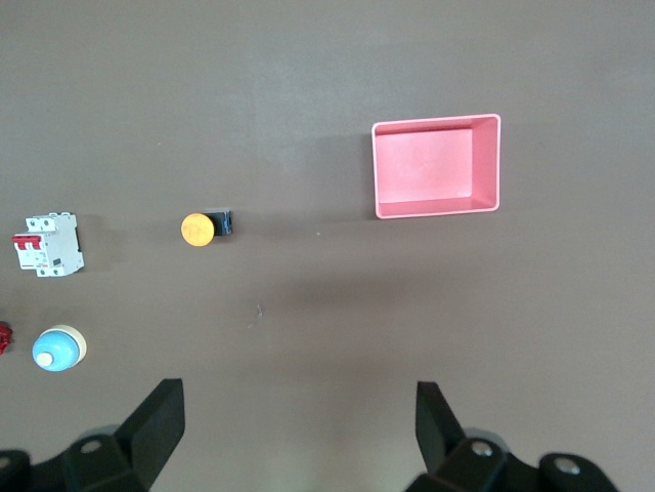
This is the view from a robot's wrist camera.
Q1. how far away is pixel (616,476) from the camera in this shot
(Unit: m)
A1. roughly 0.625 metres

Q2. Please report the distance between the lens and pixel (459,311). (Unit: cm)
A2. roughly 56.4 centimetres

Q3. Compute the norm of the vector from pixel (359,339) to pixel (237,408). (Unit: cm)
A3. roughly 21.7 centimetres

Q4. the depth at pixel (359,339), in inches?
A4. roughly 22.6 inches

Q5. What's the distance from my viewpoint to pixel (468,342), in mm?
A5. roughly 575 millimetres

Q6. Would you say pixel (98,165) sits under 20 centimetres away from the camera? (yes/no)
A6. no

